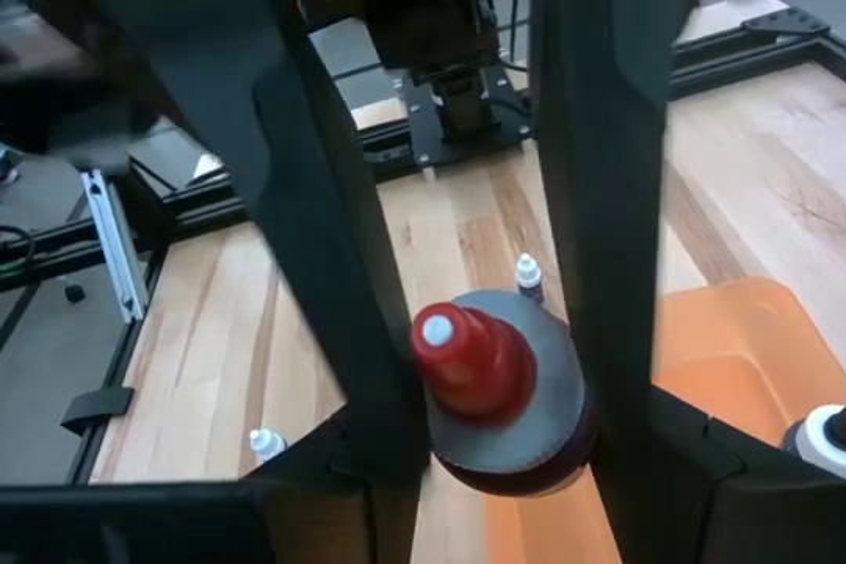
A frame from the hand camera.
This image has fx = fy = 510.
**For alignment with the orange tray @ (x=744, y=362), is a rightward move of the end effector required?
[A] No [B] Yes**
[B]

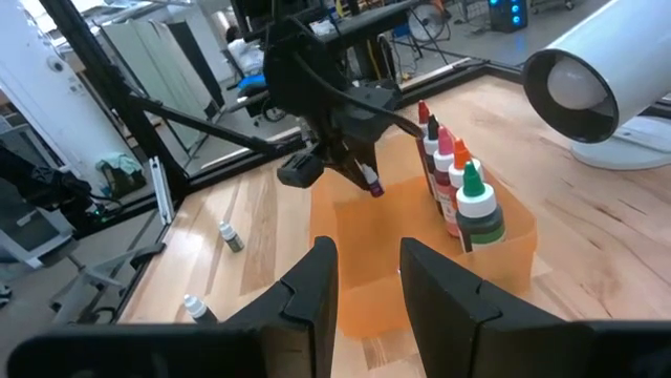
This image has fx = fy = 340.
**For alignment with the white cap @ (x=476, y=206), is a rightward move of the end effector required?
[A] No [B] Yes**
[B]

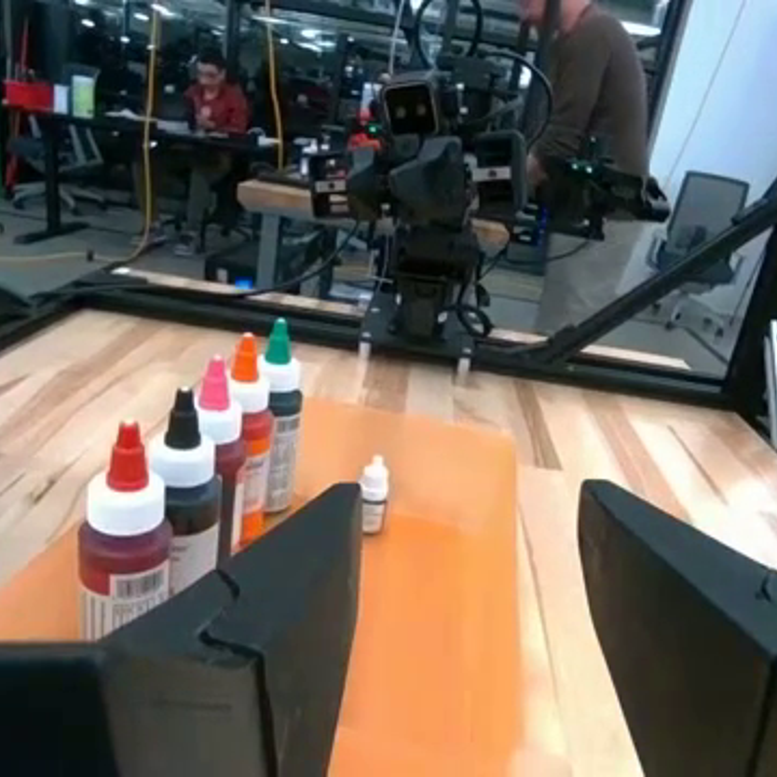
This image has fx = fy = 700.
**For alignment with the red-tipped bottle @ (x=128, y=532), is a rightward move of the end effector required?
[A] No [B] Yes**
[A]

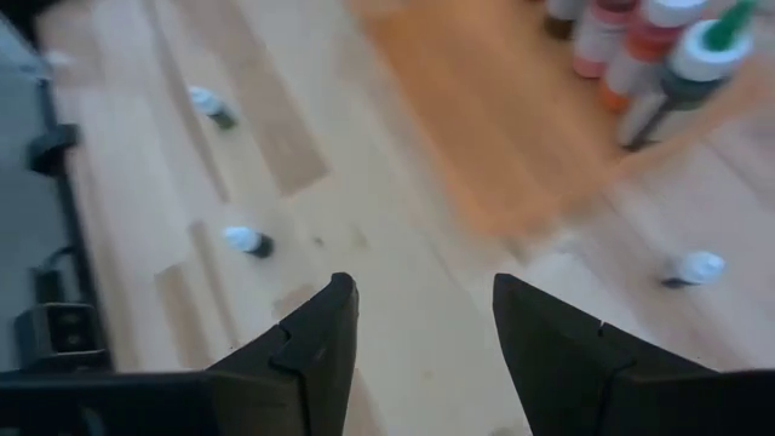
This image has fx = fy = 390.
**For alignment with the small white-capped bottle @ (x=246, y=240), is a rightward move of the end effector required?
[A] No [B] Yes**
[A]

